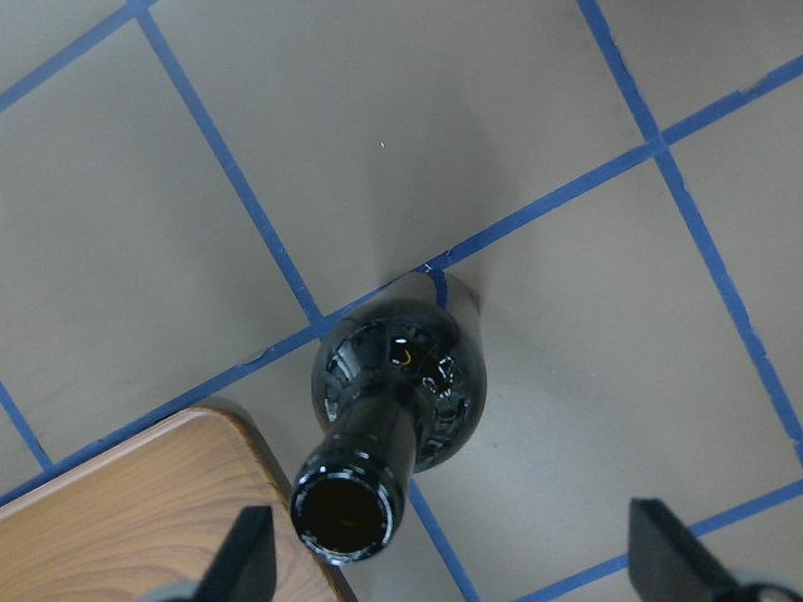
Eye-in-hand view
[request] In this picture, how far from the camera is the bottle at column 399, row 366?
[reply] 8.4in.
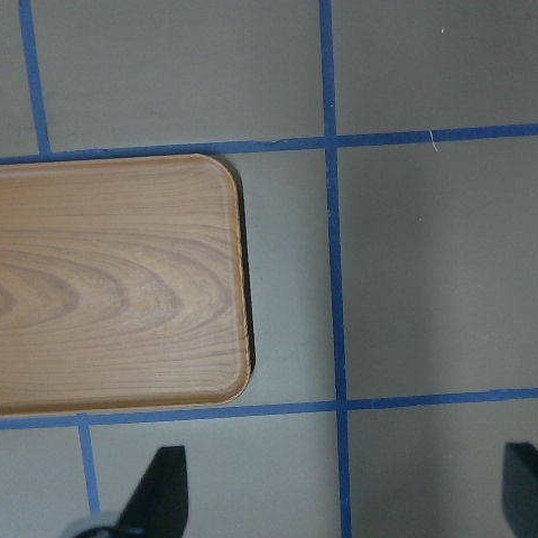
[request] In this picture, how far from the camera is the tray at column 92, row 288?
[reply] 18.0in.
